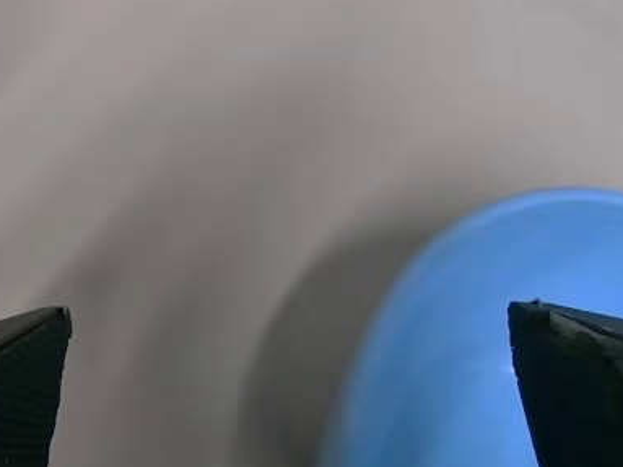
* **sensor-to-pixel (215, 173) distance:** 179 mm
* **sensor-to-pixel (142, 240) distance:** 162 mm
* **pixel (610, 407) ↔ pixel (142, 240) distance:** 116 mm
